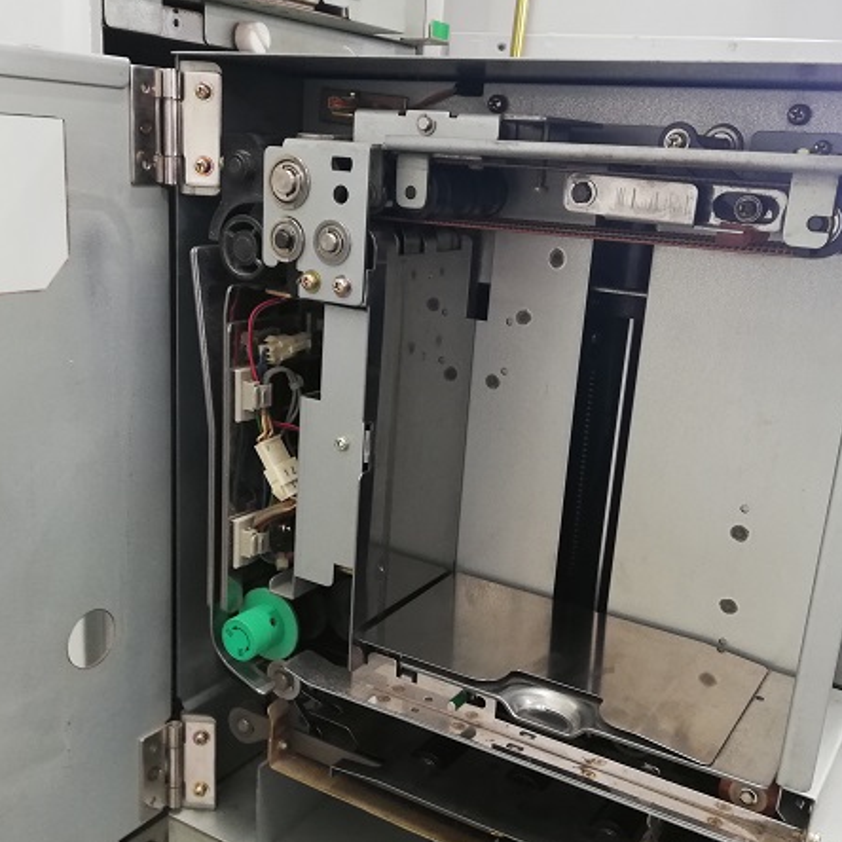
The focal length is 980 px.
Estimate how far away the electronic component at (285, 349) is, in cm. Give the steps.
Edge pixels: (258, 350), (311, 346)
True span ~ 2.5 cm
Span in pixels = sqrt((311 - 258)**2 + (350 - 346)**2) = 53 px
Depth = focal length * true span / span in pixels = 980 * 2.5 / 53 = 46.2 cm
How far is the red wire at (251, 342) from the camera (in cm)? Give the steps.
Edge pixels: (283, 295), (252, 377)
True span ~ 4.1 cm
Span in pixels = sqrt((283 - 252)**2 + (377 - 295)**2) = 88 px
Depth = focal length * true span / span in pixels = 980 * 4.1 / 88 = 45.7 cm
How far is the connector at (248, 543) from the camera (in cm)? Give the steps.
Edge pixels: (249, 512), (249, 564)
True span ~ 2.6 cm
Span in pixels = 564 - 512 = 52 px
Depth = focal length * true span / span in pixels = 980 * 2.6 / 52 = 49.0 cm
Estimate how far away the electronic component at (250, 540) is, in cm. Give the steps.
Edge pixels: (247, 513), (247, 565)
True span ~ 2.6 cm
Span in pixels = 565 - 513 = 52 px
Depth = focal length * true span / span in pixels = 980 * 2.6 / 52 = 49.0 cm
